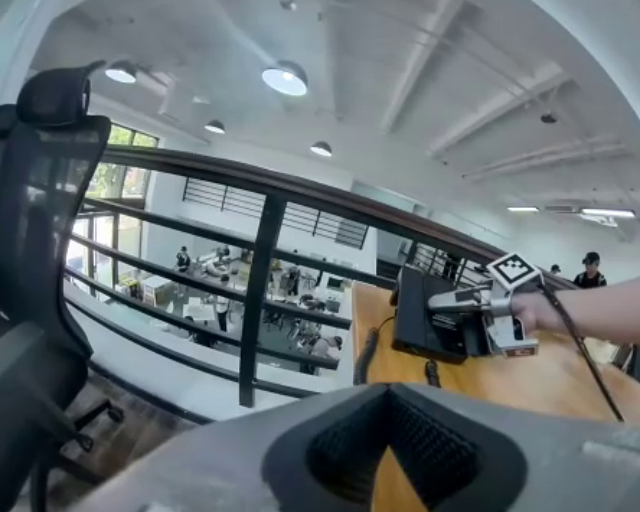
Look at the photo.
| greater camera distance (the spot at <294, 237>, the spot at <277, 217>) | The spot at <294, 237> |
| the spot at <245, 131> z distance from camera | 575 centimeters |
| depth at the spot at <244, 342> | 77 centimeters |
| range delta the spot at <212, 137> minus the spot at <472, 245> | 534 centimeters |
| camera range to the spot at <372, 156> | 567 centimeters |
